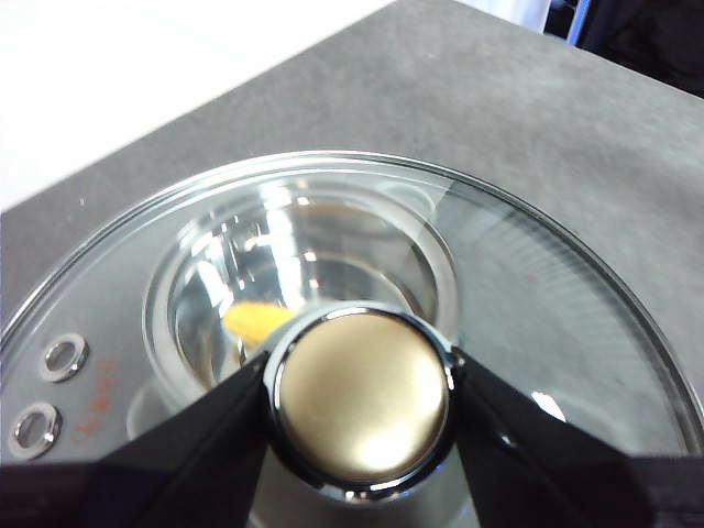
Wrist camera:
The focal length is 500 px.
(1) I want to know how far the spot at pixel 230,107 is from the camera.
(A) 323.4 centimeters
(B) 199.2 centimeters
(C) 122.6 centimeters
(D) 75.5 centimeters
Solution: (D)
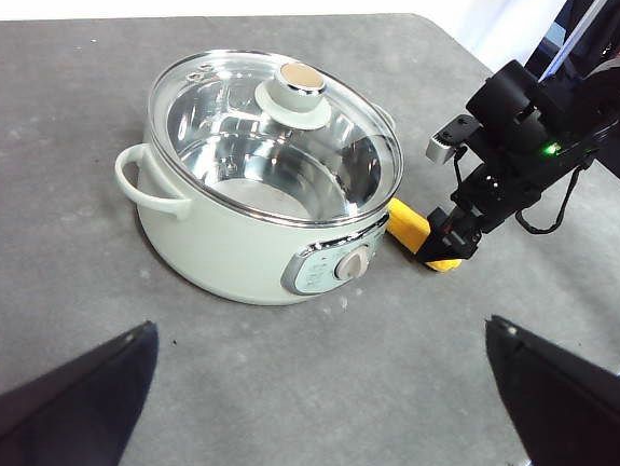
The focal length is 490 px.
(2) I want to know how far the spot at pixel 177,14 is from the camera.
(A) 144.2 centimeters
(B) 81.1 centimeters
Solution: (B)
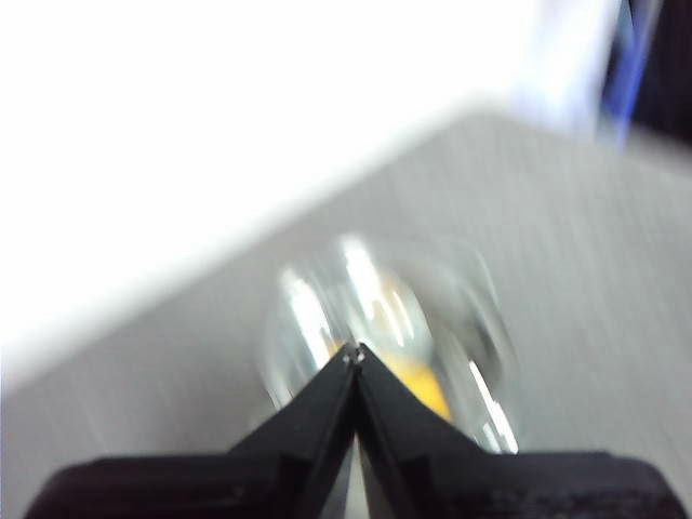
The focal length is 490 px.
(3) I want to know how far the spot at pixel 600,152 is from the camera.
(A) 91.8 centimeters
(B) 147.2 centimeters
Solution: (A)
